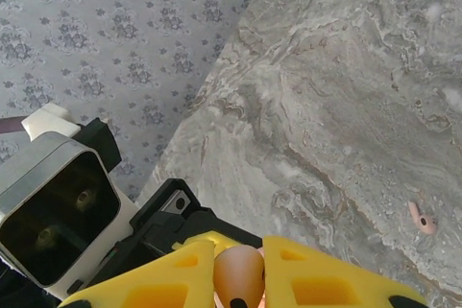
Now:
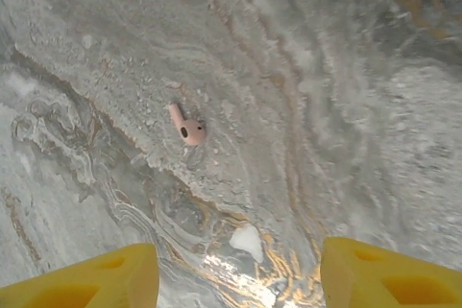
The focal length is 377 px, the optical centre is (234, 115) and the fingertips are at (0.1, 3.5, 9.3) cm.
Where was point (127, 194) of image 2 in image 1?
[360, 261]
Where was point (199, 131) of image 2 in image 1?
[433, 225]
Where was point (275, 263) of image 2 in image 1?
out of view
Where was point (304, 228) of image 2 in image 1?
out of view
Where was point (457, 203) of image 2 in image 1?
out of view
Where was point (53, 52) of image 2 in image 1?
[318, 152]
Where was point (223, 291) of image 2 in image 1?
out of view
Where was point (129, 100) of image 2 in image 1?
[374, 194]
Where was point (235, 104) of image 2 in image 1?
out of view
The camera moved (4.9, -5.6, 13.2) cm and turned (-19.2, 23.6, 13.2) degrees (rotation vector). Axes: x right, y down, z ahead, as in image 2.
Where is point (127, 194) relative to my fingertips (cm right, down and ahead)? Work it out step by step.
Same point in image 1: (360, 261)
Lens distortion: small
With the camera's turn undone = (360, 261) rotated by (19.2, -23.6, -13.2) degrees = (210, 112)
Parallax in x = 210 − 127 = 83 px
Pixels from centre = 210 − 234 = -24 px
Depth = (focal length × move right − pixels from centre × move ahead) / parallax = (377 × 4.9 − (-24) × 13.2) / 83 = (1847.3 − (-316.8)) / 83 = 2164.1 / 83 = 26.1 cm
Right of the camera = (x − centre x) × depth / focal length = (127 − 234) × 26.1 / 377 = -7.4 cm
Down from the camera = (y − centre y) × depth / focal length = (194 − 115) × 26.1 / 377 = 5.5 cm
From the fingertips = (right, down, depth) − fingertips = (-7.4, 5.5, 26.1) − (0.1, 3.5, 9.3) = (-7.5, 2.0, 16.8) cm
Between the fingers? no
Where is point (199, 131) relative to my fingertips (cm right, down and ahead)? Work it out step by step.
Same point in image 1: (433, 225)
Lens distortion: small
With the camera's turn undone = (433, 225) rotated by (19.2, -23.6, -13.2) degrees = (263, 65)
Parallax in y = 65 − 131 = -66 px
Pixels from centre = 65 − 115 = -50 px
Depth = (focal length × move down − pixels from centre × move ahead) / parallax = (377 × (-5.6) − (-50) × 13.2) / (-66) = (-2111.2 − (-660)) / (-66) = -1451.2 / (-66) = 22.0 cm
Right of the camera = (x − centre x) × depth / focal length = (199 − 234) × 22.0 / 377 = -2.0 cm
Down from the camera = (y − centre y) × depth / focal length = (131 − 115) × 22.0 / 377 = 0.9 cm
From the fingertips = (right, down, depth) − fingertips = (-2.0, 0.9, 22.0) − (0.1, 3.5, 9.3) = (-2.1, -2.6, 12.7) cm
Between the fingers? no
